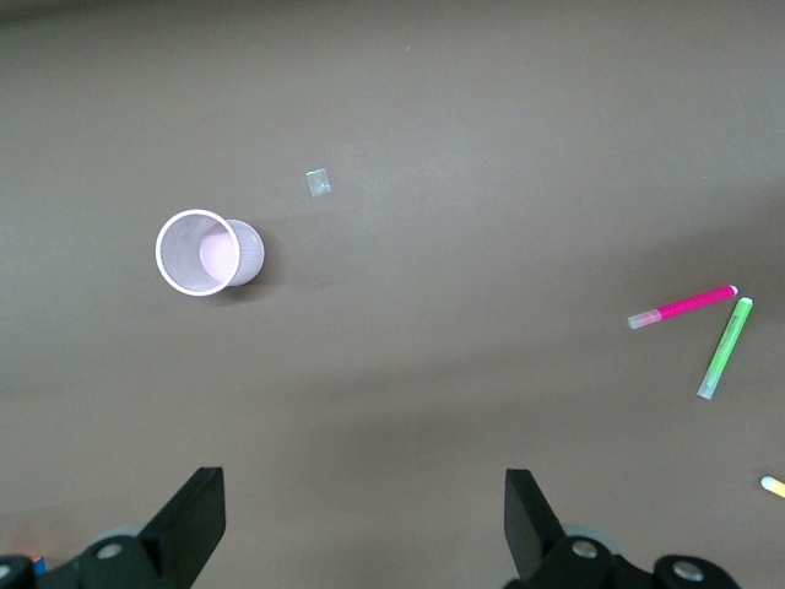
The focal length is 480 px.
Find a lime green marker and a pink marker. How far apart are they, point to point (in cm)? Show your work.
Lime green marker: pixel (742, 307), depth ≈ 57.1 cm
Pink marker: pixel (685, 306), depth ≈ 57.9 cm
Difference in the image plane ≈ 6.6 cm
Depth difference = 57.9 − 57.1 = 0.8 cm
Distance = √(difference in the image plane² + depth difference²) = √(6.6² + 0.8²) = 6.6 cm
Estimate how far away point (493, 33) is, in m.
0.557
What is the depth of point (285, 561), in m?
0.628
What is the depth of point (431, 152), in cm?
57.2
